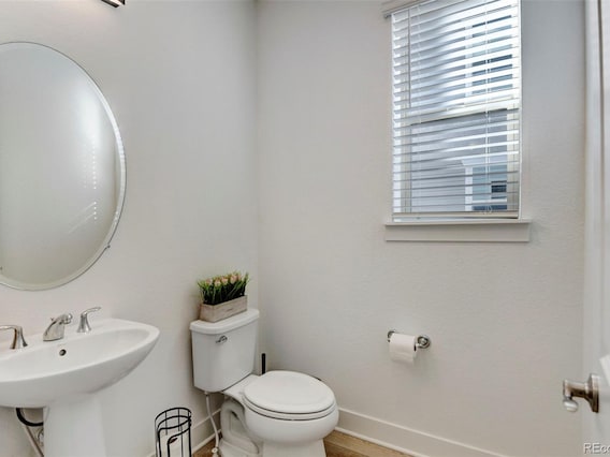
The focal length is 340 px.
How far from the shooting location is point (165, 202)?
1.67 meters

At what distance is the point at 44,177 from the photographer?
1.26m

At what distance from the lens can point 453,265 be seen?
1647 millimetres

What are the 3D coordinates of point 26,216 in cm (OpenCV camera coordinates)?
(-99, -4, 122)

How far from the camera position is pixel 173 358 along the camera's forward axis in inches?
67.5

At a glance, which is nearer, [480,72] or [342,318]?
[480,72]

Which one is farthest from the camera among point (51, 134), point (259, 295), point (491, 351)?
point (259, 295)

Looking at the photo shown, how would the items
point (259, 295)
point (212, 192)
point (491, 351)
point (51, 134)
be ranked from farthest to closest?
point (259, 295) → point (212, 192) → point (491, 351) → point (51, 134)

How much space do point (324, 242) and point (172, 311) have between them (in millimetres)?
906

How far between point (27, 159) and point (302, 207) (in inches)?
51.9

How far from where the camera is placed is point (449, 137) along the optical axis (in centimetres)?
168

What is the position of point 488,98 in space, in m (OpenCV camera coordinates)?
(0.86, -0.61, 1.58)

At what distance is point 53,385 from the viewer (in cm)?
93

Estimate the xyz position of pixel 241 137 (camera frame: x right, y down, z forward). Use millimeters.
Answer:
(-399, -570, 2134)

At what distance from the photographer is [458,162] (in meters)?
1.66

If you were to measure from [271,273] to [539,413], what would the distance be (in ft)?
5.10

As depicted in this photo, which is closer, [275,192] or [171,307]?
[171,307]

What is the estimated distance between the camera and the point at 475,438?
1.61m

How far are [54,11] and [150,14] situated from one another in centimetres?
45

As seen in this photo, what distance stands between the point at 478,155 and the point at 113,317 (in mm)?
1793

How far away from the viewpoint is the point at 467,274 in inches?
63.6

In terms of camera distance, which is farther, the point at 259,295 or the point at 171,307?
the point at 259,295

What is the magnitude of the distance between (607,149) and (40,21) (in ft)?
5.59
